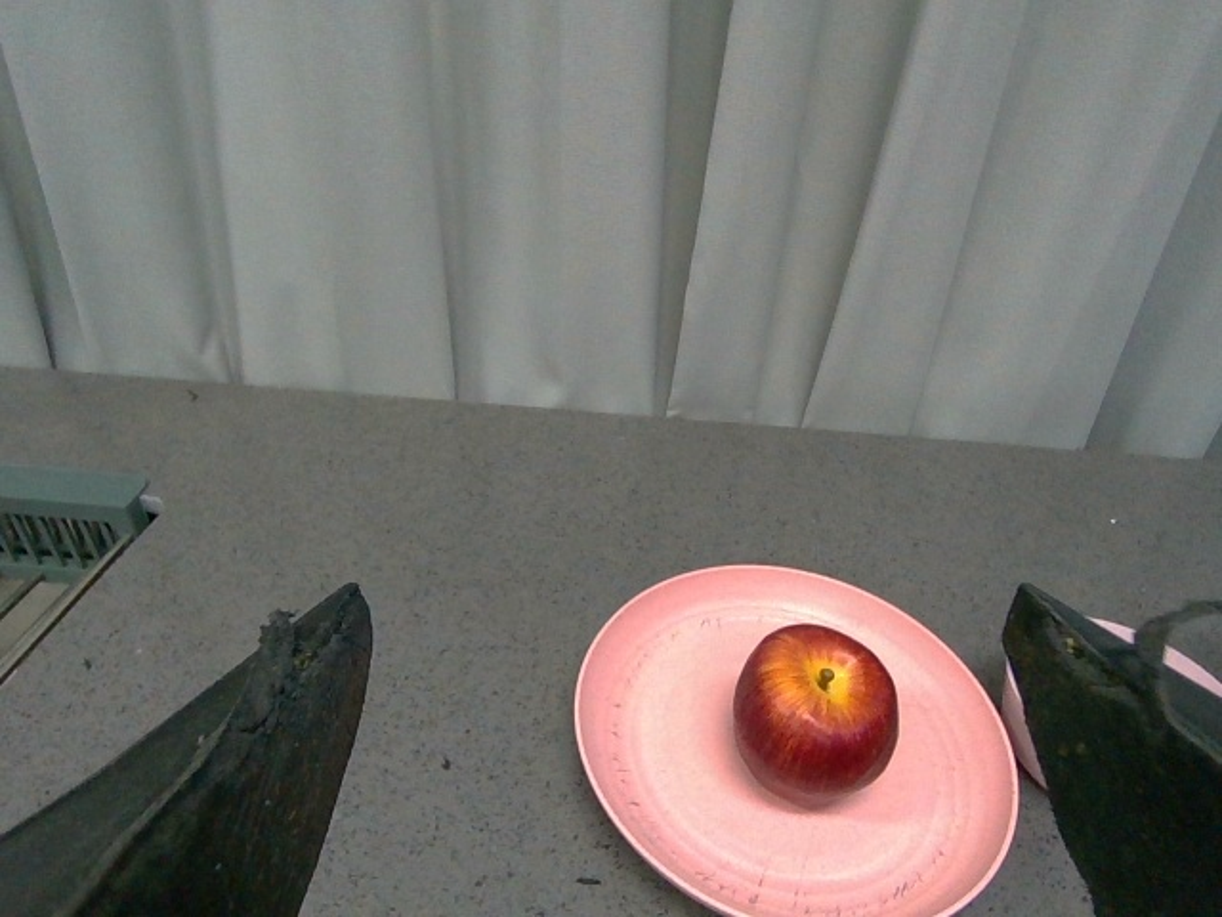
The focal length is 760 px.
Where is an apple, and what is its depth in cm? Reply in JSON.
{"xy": [816, 713], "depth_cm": 34.4}
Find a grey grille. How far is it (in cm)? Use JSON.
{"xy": [58, 526], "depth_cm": 58.9}
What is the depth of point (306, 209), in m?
0.632
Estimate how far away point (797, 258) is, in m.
0.628
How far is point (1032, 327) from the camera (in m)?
0.641
